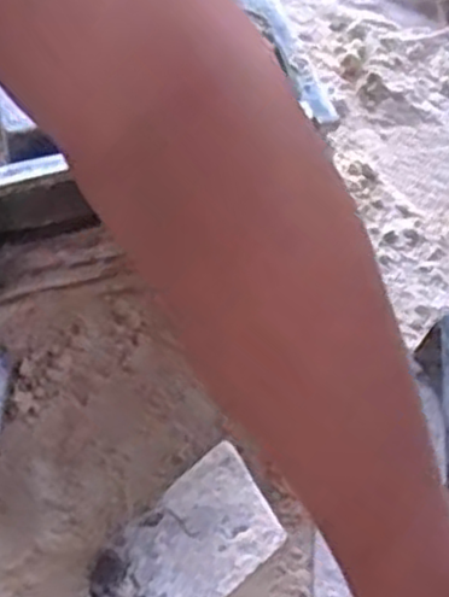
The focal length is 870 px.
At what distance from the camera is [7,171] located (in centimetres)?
46.8

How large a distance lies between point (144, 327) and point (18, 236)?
4.06 inches

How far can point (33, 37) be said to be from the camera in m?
0.227

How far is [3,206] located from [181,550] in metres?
0.217

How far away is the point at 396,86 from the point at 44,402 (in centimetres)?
36.9

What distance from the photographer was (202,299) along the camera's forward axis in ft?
0.919

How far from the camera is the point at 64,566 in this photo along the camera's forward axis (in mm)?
503

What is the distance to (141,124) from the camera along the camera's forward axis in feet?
0.787

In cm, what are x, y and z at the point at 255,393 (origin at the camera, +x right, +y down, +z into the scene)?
(1.1, 3.2, 30.1)

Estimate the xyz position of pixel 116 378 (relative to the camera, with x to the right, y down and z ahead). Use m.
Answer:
(-0.067, 0.049, 0.561)

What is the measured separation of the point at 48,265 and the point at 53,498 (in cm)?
14.4

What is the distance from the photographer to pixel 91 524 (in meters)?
0.515

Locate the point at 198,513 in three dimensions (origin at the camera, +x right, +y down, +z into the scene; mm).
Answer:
(-13, 114, 477)

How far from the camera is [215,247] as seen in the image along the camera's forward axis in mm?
265

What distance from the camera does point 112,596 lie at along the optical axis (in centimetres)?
48.9

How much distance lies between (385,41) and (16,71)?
0.532 metres

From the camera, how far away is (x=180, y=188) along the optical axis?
0.252m
